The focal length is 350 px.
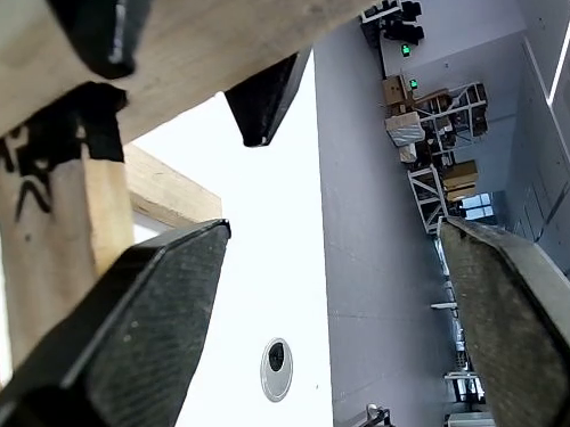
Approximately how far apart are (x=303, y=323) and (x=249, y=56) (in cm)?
33.0

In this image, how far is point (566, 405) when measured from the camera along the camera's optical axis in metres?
0.048

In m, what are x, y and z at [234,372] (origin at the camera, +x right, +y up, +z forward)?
(-0.038, -0.122, 0.273)

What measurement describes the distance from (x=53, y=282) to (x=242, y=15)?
70mm

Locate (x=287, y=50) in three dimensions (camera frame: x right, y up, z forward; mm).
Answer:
(1, 39, 83)

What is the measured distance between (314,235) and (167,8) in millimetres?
379

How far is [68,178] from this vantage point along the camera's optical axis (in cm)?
7.8

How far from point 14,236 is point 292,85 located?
7.8 cm

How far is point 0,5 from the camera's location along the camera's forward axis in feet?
0.225

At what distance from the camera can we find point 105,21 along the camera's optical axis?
5.2 cm

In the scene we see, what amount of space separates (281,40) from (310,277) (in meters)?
0.349

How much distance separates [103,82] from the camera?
8.2cm

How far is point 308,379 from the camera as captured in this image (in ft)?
1.168

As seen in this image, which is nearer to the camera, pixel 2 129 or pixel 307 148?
pixel 2 129

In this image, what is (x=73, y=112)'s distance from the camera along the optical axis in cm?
7.9

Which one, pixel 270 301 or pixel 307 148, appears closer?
pixel 270 301

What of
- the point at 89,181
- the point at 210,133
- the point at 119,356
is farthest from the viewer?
the point at 210,133

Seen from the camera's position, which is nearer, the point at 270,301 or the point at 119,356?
the point at 119,356

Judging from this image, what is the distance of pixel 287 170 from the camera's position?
417mm

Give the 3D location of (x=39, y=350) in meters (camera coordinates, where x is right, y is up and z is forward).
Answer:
(-0.035, -0.019, 0.053)

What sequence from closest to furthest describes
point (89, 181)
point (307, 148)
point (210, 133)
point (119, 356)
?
point (119, 356)
point (89, 181)
point (210, 133)
point (307, 148)

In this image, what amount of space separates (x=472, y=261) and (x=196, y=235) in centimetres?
6.3

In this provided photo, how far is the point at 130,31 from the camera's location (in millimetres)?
53
